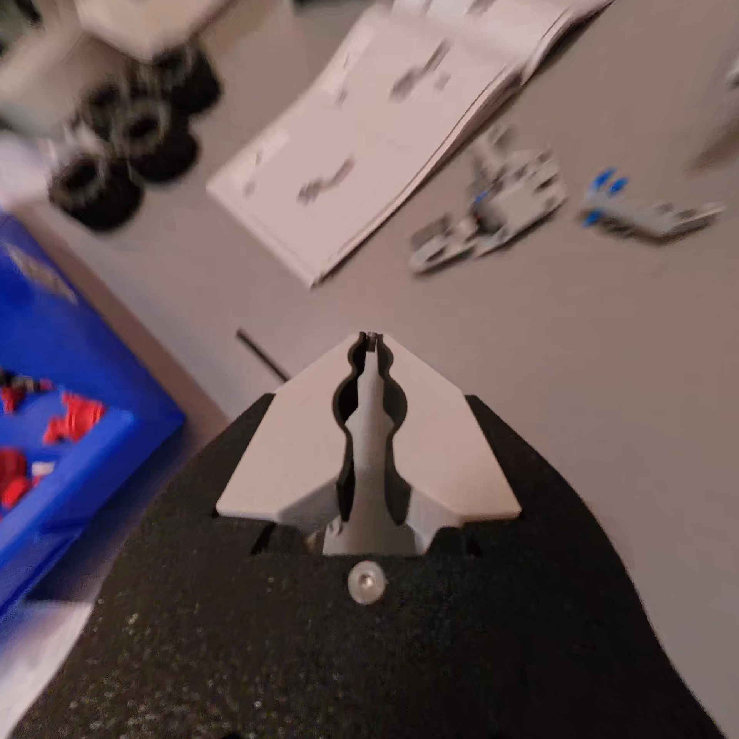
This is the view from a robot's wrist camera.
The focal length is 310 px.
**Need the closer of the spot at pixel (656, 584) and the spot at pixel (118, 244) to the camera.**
The spot at pixel (656, 584).

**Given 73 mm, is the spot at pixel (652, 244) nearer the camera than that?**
No.

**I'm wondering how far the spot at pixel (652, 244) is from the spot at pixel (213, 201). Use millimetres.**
Approximately 279 mm.

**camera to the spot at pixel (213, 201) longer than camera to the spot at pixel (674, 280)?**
Yes.

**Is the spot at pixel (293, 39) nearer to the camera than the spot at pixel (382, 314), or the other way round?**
The spot at pixel (382, 314).

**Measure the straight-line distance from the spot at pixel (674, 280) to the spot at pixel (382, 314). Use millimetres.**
Approximately 152 mm.

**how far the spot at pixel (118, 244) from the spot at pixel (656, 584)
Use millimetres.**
Approximately 371 mm.

